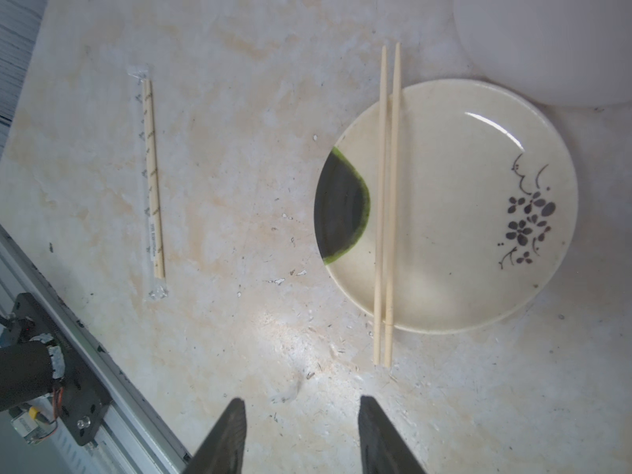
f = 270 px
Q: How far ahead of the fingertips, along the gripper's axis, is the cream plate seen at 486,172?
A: Roughly 111 mm.
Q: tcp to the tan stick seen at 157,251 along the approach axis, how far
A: Close to 179 mm.
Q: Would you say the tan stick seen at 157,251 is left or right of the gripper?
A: That's left.
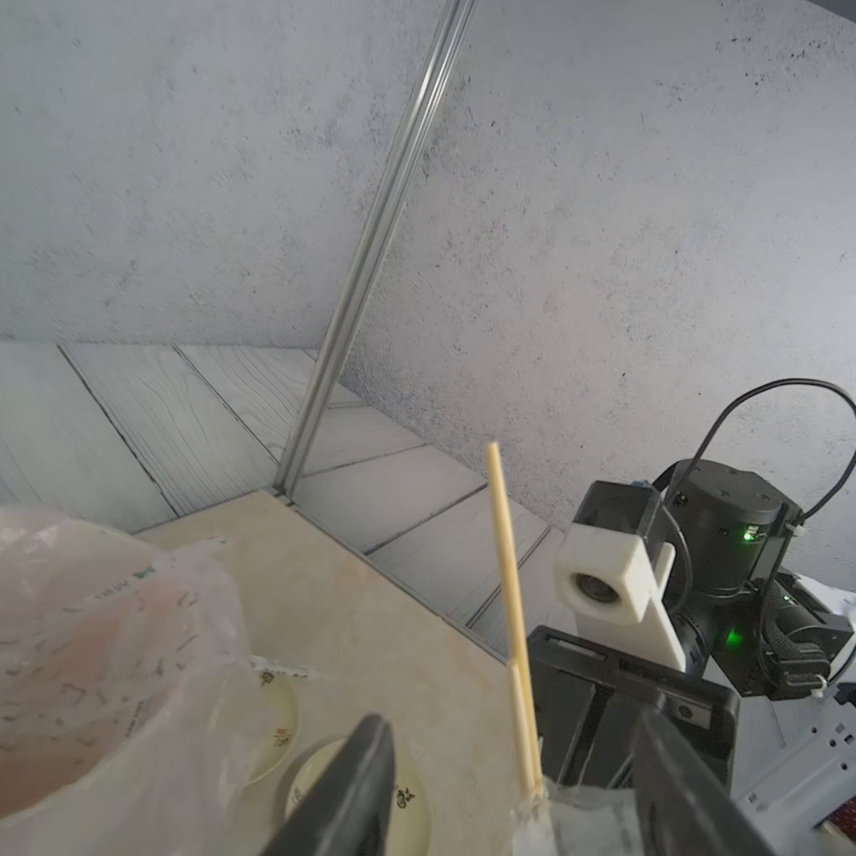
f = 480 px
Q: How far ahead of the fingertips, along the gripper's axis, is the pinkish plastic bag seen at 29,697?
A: Roughly 124 mm.
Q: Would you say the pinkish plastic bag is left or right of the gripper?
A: That's left.
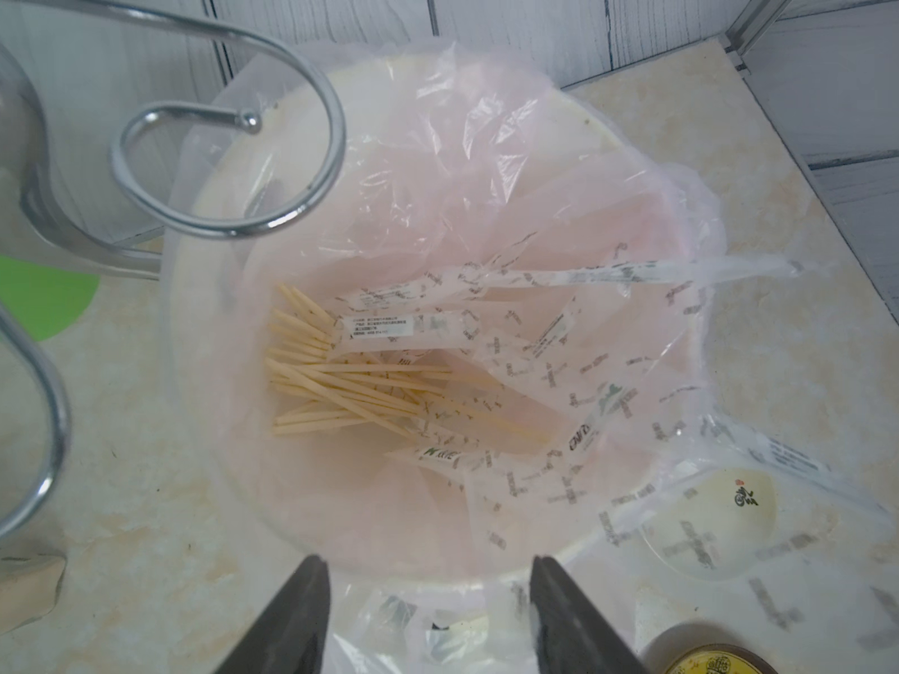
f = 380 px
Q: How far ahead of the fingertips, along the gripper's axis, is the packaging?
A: Roughly 44 mm.
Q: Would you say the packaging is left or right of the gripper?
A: That's right.
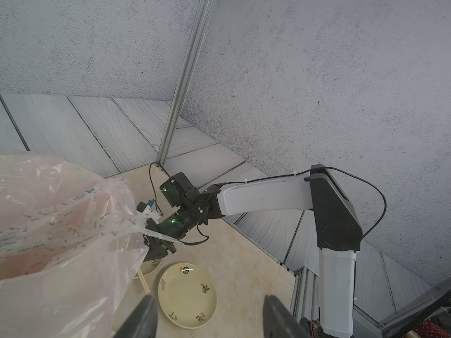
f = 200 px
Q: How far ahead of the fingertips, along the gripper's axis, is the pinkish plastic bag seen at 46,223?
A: Roughly 171 mm.
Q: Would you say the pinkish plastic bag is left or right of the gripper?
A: That's left.
